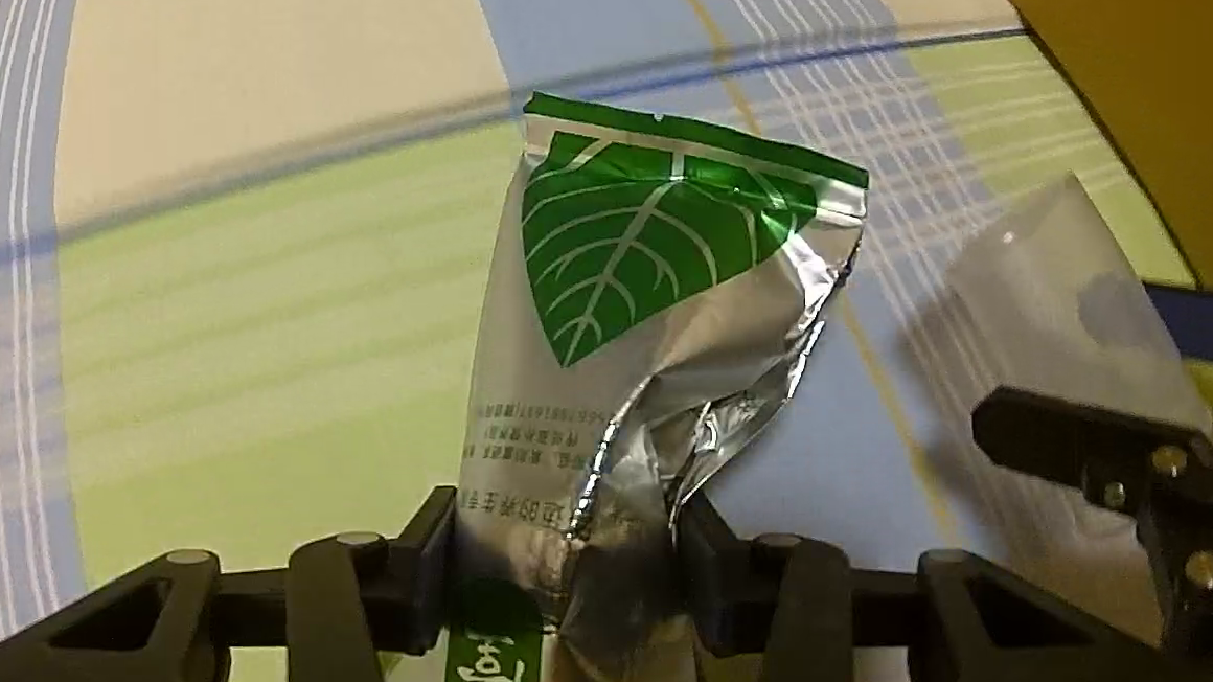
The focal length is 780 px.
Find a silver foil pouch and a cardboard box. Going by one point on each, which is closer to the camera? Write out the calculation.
Silver foil pouch: pixel (666, 270), depth ≈ 14.0 cm
Cardboard box: pixel (1195, 38), depth ≈ 19.1 cm
Comparison: 14.0 < 19.1
Answer: silver foil pouch
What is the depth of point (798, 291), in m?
0.14
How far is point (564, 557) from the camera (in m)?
0.12
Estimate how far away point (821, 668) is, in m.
0.07
